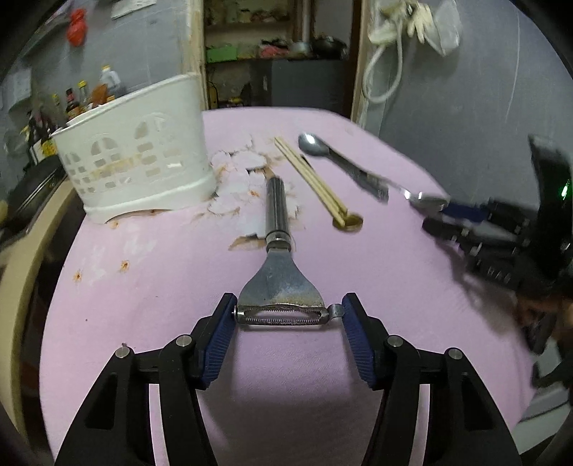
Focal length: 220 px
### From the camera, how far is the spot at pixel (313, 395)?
approx. 9.9 cm

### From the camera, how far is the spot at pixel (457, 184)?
approx. 59.7 cm

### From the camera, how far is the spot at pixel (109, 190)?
approx. 16.9 cm

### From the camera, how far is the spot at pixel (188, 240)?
approx. 17.5 cm

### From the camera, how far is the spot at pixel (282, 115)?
approx. 40.6 cm

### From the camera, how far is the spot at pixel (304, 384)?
approx. 10.3 cm

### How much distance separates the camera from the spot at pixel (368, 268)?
approx. 16.2 cm

